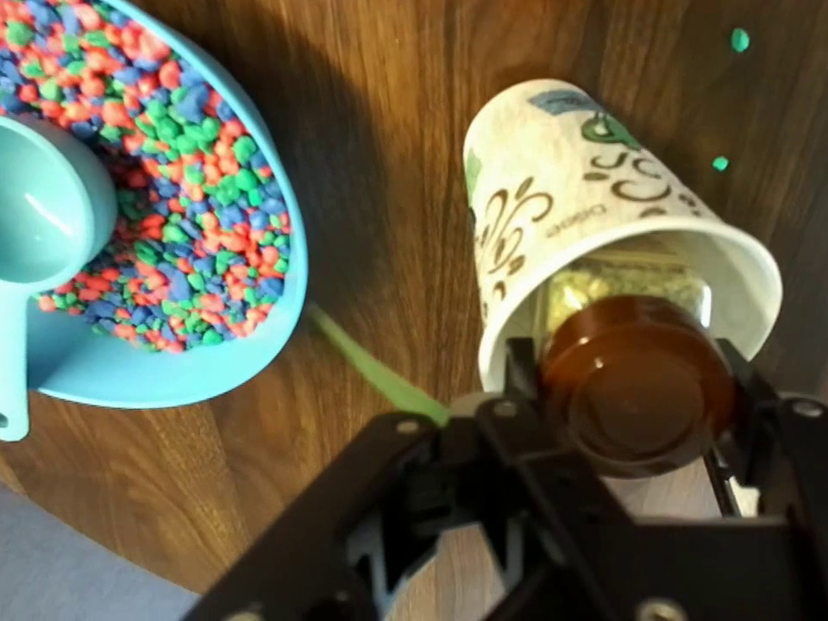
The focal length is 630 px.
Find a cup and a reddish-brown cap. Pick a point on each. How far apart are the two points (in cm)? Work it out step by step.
Cup: pixel (547, 164), depth ≈ 18.3 cm
Reddish-brown cap: pixel (634, 389), depth ≈ 13.7 cm
Offset in the image plane ≈ 6.2 cm
Depth offset = 18.3 − 13.7 = 4.6 cm
Straight-line distance = √(offset in the image plane² + depth offset²) = √(6.2² + 4.6²) = 7.7 cm
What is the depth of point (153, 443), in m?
0.383
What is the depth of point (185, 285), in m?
0.253
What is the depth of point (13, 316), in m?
0.238
